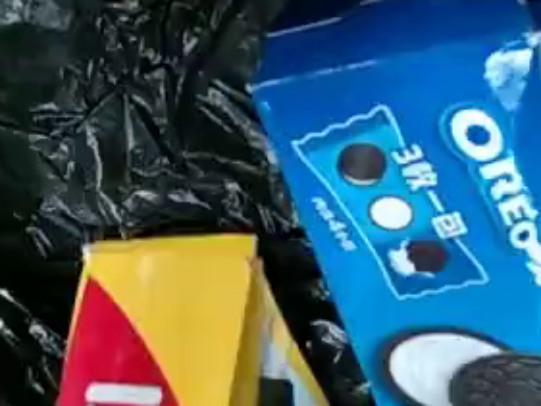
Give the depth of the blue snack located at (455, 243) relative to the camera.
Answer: 0.176 metres.
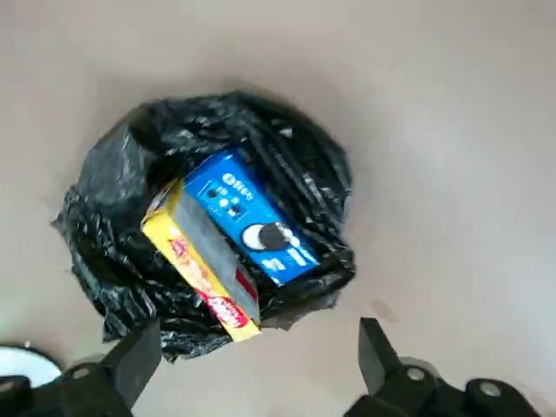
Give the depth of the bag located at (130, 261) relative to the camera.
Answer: 0.458 metres.
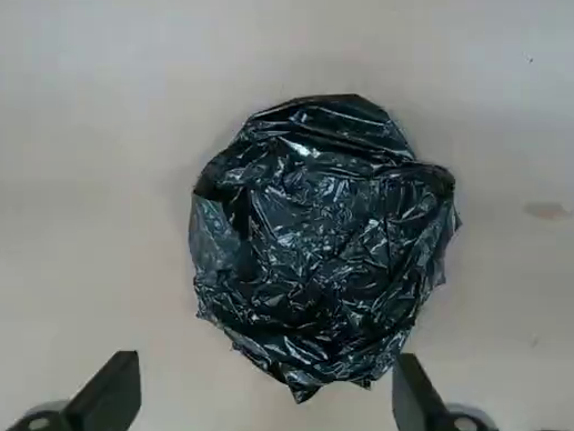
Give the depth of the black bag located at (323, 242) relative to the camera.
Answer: 0.567 metres.
